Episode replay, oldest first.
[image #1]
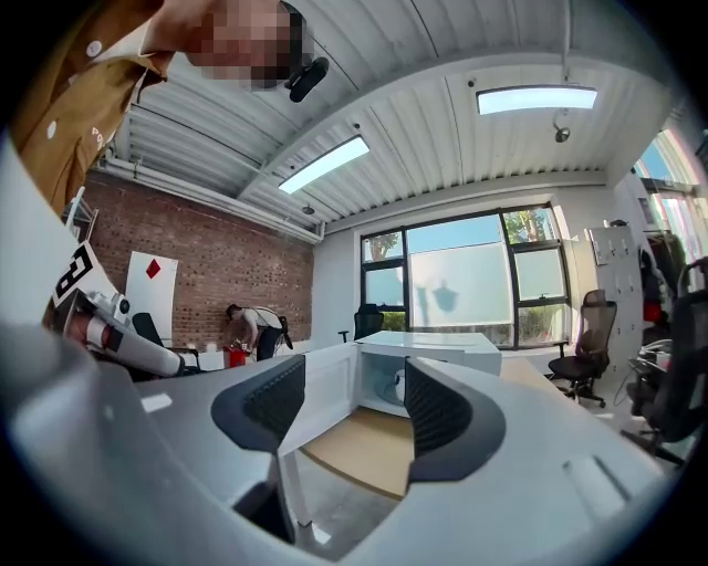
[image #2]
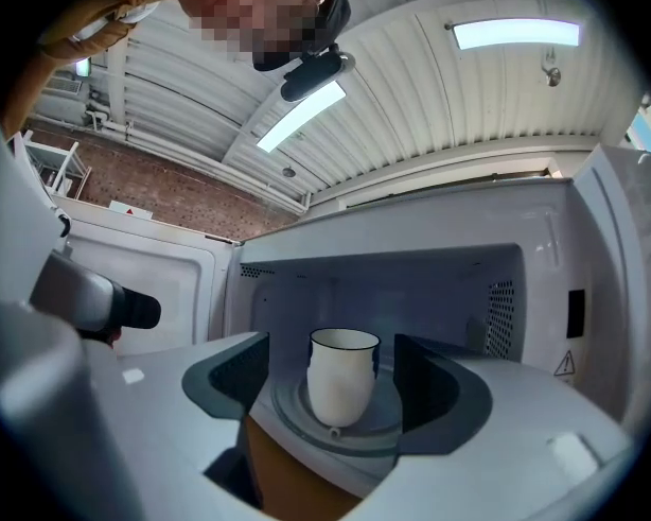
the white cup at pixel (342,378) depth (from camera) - 0.12 meters
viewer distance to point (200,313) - 0.18 meters
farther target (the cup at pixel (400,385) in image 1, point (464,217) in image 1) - point (464,217) in image 1
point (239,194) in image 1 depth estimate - 2.07 meters
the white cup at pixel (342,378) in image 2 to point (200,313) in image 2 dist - 0.19 meters
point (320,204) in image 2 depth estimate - 3.17 meters
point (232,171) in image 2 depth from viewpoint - 2.11 meters
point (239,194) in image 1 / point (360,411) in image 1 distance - 2.94 meters
